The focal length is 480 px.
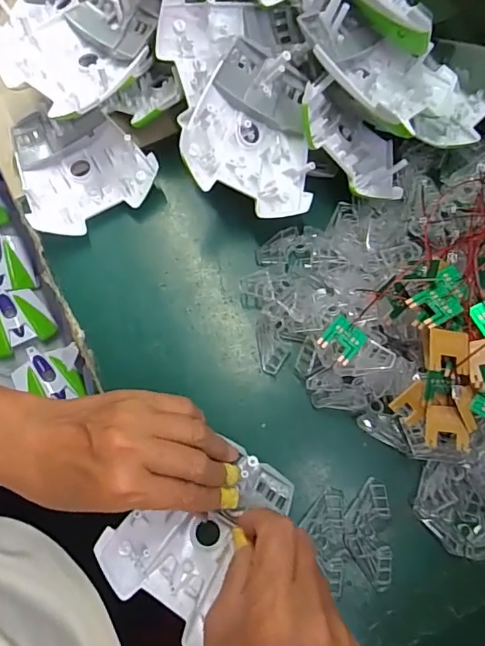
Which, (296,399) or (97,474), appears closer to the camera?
(97,474)

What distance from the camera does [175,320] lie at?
36.3 cm

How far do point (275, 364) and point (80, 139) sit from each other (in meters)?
0.236

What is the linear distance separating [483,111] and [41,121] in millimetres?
349

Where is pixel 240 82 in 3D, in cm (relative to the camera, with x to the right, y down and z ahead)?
(-0.2, -16.8, 33.7)

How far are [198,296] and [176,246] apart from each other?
0.147 ft

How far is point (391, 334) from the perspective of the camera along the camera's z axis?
12.96 inches

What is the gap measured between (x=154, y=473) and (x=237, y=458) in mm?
76

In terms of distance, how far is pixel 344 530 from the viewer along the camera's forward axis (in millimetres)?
317

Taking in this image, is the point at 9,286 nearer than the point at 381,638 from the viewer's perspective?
No

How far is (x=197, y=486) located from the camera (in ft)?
0.930

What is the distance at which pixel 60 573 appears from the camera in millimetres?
396

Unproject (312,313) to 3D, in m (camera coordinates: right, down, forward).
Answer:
(0.050, -0.007, 0.347)

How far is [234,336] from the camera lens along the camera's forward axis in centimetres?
35.7

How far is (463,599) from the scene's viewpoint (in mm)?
309

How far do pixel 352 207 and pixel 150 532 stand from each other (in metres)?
0.271

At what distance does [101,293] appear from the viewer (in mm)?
366

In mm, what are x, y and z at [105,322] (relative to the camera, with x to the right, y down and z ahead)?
(-102, 0, 361)

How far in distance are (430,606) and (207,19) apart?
1.401 feet

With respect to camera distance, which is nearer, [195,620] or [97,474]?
[97,474]

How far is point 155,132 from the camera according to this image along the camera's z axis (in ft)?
1.322

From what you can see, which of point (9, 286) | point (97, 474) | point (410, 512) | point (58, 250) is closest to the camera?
point (97, 474)

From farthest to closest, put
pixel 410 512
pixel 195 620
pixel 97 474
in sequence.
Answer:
pixel 410 512
pixel 195 620
pixel 97 474
